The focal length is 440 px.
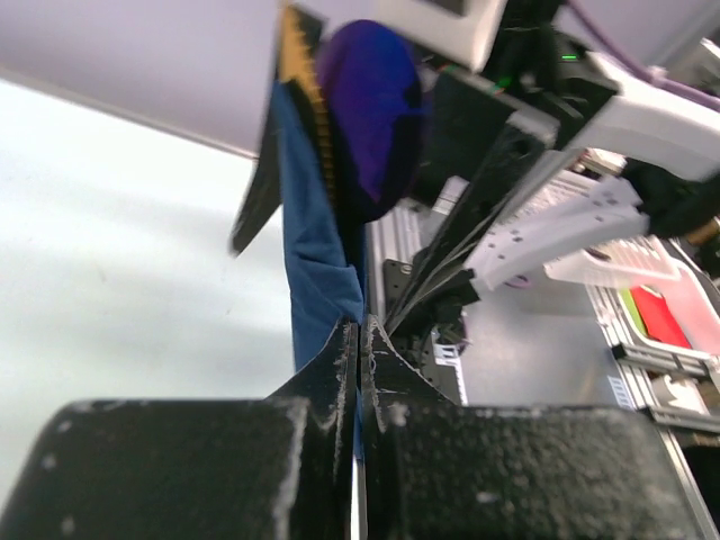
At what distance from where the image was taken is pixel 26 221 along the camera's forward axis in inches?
18.76

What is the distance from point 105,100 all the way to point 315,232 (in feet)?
2.223

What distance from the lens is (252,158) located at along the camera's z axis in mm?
702

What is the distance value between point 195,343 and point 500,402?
1.393ft

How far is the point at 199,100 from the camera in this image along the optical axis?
66.8 centimetres

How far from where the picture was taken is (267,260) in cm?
59.4

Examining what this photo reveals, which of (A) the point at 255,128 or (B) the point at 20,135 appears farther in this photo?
(A) the point at 255,128

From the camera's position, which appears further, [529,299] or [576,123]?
[529,299]

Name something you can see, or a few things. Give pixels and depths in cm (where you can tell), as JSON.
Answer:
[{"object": "gold-orange utensil", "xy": [297, 68]}, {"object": "napkin", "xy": [317, 242], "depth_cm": 13.6}]

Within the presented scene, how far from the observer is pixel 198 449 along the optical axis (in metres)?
0.032

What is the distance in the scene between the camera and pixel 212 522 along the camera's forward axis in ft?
0.095

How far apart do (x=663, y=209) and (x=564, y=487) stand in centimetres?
50.0

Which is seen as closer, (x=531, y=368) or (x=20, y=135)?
(x=20, y=135)

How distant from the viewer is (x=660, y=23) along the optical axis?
2.163 ft

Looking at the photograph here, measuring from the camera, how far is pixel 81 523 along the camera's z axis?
2.9 centimetres

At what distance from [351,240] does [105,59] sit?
0.654 metres

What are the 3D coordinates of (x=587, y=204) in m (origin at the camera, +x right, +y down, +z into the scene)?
(0.243, -0.075, 0.474)

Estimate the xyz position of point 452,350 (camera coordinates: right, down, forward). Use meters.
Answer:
(0.131, 0.113, 0.647)
